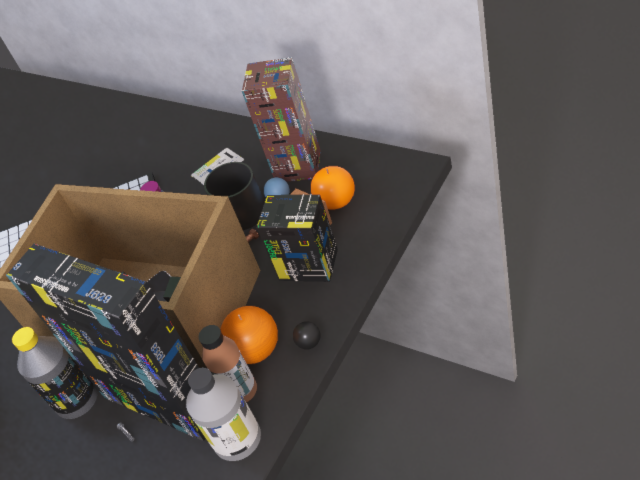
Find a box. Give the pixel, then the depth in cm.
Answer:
(111, 333), 98.2 cm

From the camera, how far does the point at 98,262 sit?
55.26 inches

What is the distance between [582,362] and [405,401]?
46.1 cm

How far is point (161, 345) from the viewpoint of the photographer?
3.298ft

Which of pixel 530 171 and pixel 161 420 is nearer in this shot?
pixel 161 420

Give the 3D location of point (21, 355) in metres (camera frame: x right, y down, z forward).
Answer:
(-0.402, 0.155, 1.127)

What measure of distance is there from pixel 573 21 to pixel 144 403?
2435 mm

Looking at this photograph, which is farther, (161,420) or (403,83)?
(403,83)

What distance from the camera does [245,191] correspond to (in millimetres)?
1335

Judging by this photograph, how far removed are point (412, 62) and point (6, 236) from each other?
78.0cm

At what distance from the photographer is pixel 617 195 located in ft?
8.073

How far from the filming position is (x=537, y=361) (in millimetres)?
2163

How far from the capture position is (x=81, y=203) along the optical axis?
4.269ft

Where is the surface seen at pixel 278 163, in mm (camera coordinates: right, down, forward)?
(-70, -128, 1406)

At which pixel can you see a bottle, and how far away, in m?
[226, 360], 1.093 m

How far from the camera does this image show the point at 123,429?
117.3cm

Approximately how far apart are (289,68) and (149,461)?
61.9 centimetres

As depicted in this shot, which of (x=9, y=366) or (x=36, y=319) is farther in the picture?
(x=9, y=366)

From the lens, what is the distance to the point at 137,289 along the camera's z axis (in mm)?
947
